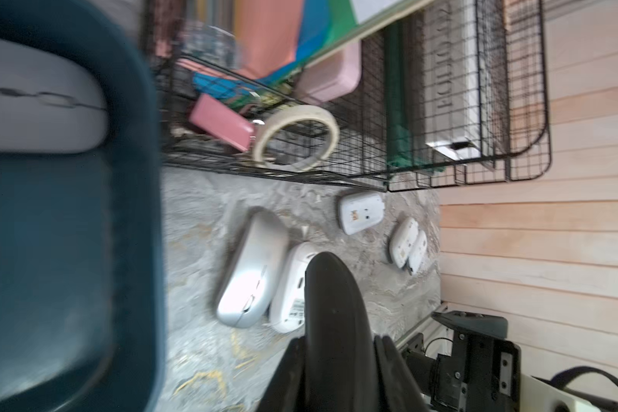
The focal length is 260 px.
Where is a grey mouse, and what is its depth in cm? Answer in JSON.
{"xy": [253, 275], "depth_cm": 25.3}
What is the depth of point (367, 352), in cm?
6.7
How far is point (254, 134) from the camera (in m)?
0.24
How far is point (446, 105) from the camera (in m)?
0.25
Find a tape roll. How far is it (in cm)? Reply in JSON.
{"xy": [304, 113], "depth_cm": 22.9}
